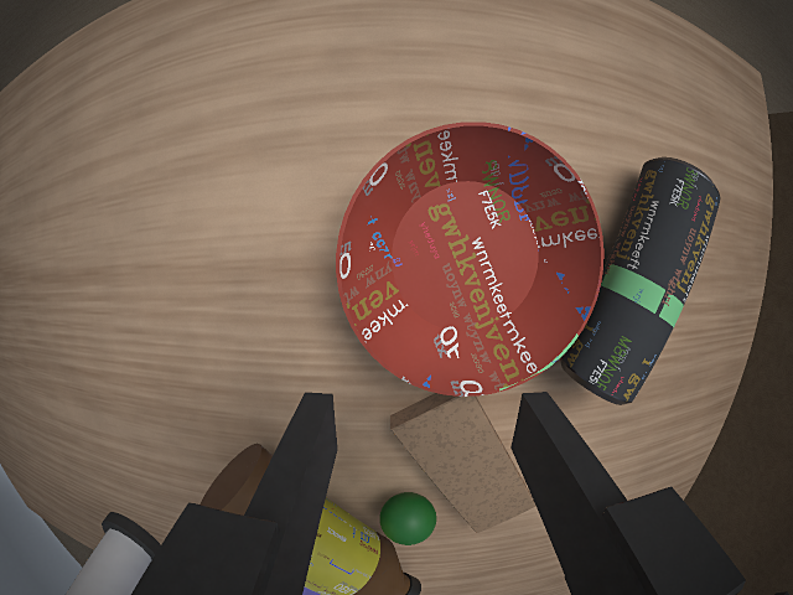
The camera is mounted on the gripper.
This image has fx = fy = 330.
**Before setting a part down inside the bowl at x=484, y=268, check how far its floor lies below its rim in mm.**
28

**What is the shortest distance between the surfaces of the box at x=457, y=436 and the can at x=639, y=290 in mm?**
52

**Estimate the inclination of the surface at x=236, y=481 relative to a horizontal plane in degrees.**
90

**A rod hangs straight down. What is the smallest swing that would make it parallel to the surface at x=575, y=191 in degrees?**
32

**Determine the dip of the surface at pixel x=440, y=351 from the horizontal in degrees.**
50

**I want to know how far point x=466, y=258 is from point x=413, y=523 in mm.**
167

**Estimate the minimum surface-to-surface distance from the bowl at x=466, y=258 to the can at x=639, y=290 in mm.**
9

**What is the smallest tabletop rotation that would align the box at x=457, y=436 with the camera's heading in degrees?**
26

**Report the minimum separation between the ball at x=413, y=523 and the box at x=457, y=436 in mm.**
11

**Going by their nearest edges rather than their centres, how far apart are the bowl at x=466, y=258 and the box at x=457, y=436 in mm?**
18

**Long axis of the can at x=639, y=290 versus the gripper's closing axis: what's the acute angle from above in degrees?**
67

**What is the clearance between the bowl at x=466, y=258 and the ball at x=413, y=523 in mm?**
98

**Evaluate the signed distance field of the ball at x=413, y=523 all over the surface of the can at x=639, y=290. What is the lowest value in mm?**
126

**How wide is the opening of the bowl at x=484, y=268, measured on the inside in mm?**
121

